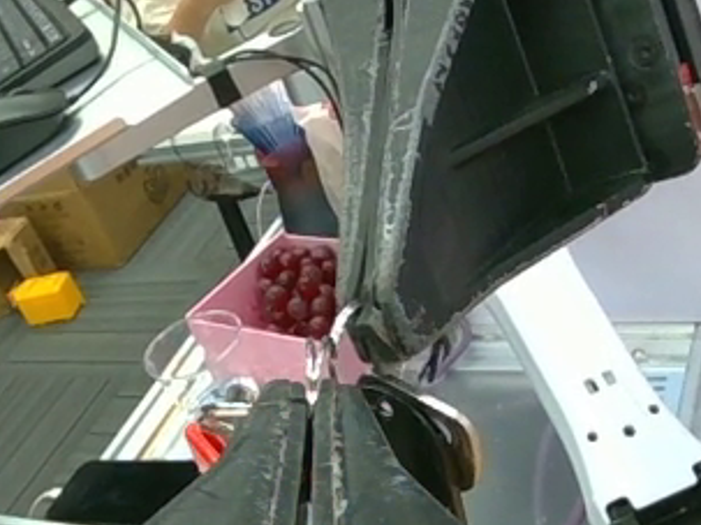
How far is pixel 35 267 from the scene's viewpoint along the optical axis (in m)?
3.082

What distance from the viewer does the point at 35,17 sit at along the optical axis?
0.687 metres

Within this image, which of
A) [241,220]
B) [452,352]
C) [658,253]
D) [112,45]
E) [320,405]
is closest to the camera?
[320,405]

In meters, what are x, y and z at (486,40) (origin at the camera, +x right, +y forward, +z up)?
(0.026, 0.194, 0.043)

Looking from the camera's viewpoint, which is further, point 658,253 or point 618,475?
point 658,253

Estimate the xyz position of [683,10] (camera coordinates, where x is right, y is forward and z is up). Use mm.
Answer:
(68, 206, 51)

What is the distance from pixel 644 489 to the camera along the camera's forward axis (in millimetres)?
486

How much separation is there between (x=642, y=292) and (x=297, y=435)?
0.720m

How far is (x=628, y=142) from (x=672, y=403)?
57.8cm

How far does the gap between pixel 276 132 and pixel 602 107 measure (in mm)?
824

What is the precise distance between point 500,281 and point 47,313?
9.642 ft

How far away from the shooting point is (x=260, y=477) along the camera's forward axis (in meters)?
0.101

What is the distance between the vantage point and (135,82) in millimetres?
559

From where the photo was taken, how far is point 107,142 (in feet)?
1.630

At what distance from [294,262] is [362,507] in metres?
0.858

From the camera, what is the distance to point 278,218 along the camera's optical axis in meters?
1.150

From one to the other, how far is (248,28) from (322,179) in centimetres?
29.9

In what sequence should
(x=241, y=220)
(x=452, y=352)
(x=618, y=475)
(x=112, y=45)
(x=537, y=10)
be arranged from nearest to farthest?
(x=537, y=10)
(x=618, y=475)
(x=112, y=45)
(x=452, y=352)
(x=241, y=220)

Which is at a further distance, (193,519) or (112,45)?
(112,45)

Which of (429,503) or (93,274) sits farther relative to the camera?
(93,274)

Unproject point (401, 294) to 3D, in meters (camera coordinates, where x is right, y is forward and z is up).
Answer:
(0.008, 0.158, -0.005)

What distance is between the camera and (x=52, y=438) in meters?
2.463

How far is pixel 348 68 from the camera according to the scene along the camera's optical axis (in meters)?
0.187
